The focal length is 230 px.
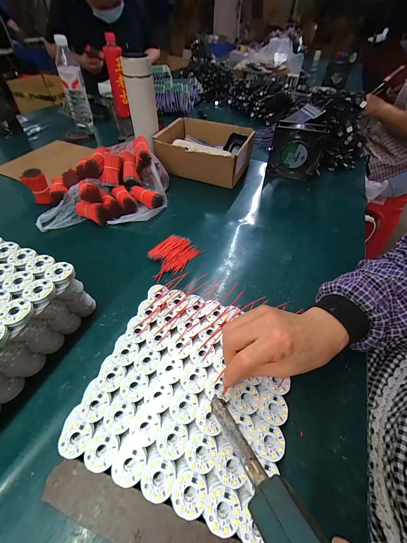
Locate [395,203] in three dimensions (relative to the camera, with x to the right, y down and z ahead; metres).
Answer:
(0.835, -0.298, 1.005)

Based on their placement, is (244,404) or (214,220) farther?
(214,220)

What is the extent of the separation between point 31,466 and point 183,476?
0.151 m

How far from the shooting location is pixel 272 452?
0.227 m

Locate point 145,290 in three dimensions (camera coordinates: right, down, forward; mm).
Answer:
(-95, 31, 376)

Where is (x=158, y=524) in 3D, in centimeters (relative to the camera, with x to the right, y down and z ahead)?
(-3.8, 21.4, 19.5)

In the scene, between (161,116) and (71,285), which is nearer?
(71,285)

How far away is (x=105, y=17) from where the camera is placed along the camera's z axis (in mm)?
1036

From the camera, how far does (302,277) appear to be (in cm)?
39.6

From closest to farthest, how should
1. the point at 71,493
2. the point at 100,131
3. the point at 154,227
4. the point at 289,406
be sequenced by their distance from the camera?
the point at 71,493, the point at 289,406, the point at 154,227, the point at 100,131

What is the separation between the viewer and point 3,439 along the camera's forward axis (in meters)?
0.241

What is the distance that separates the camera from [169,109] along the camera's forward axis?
90.3 cm

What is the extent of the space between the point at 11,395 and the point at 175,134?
64.4cm

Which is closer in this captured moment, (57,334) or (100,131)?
(57,334)

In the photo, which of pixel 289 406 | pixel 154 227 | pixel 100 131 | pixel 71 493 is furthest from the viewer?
pixel 100 131

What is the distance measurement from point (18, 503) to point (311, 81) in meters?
1.850

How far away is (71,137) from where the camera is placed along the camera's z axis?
730mm

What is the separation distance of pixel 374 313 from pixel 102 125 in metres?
0.954

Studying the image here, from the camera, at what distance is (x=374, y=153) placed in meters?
0.917

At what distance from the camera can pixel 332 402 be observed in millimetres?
272

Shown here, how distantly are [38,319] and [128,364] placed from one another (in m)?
0.117

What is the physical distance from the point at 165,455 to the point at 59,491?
0.314 ft

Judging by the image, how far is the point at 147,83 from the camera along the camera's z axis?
1.635ft
